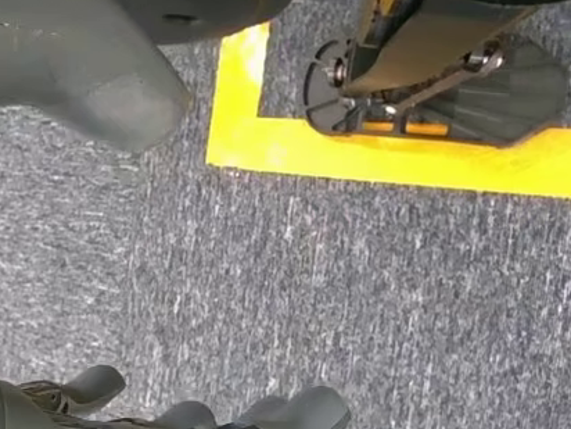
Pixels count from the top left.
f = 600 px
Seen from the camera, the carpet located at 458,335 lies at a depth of 72.1 centimeters.
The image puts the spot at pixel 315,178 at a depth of 80.3 centimeters.
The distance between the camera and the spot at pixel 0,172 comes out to 104.7 centimeters.
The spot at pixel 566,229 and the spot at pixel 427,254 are 14.2 centimeters apart.
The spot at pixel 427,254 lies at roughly 74.2 centimeters from the camera.
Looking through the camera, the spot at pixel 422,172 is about 75.1 centimeters away.
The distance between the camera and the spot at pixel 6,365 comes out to 101.8 centimeters.
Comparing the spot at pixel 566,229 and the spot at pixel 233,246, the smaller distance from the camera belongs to the spot at pixel 566,229.
